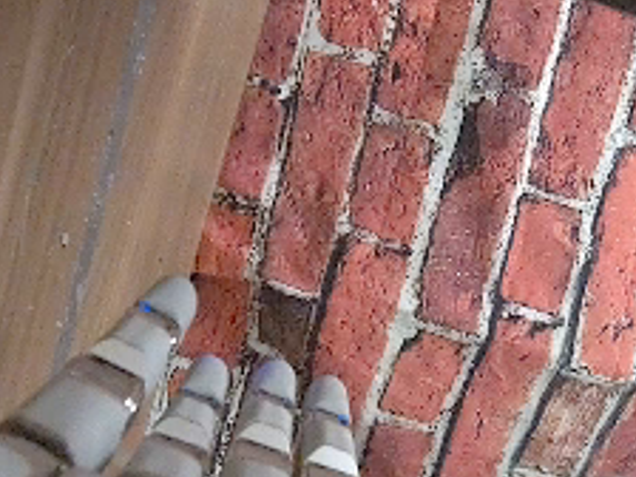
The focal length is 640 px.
Along the viewing direction, how far away is point (606, 157)?
Answer:
About 0.555 metres from the camera.
Along the viewing direction, how far away is point (396, 149)?
Answer:
About 0.552 metres from the camera.
Along the viewing direction, how far away is point (63, 4)?
Answer:
About 0.228 metres from the camera.
Along the viewing direction, how far away is point (75, 58)?
Answer:
About 0.247 metres from the camera.
Along the viewing direction, how far away is point (498, 472)?
Answer:
About 0.570 metres from the camera.
Along the viewing direction, how far away is point (191, 32)?
Answer:
About 0.376 metres from the camera.
